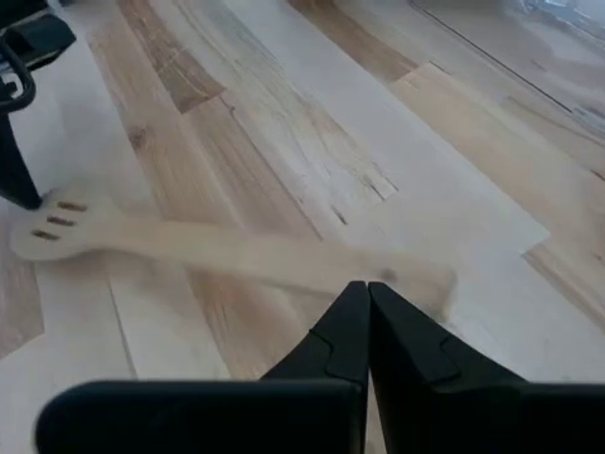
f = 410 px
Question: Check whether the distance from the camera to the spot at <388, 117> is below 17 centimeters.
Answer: no

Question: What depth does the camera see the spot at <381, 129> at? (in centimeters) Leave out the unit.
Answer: 26.5

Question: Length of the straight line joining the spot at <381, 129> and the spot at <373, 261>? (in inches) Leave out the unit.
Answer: 3.8

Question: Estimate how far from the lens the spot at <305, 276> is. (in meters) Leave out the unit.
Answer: 0.225

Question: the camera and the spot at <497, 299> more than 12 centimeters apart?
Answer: yes

